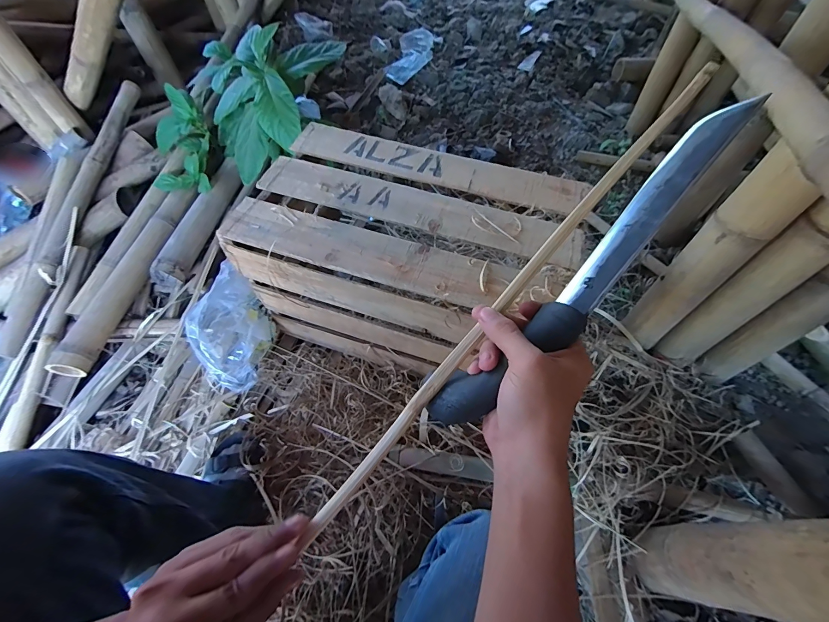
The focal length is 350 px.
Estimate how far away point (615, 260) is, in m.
0.281
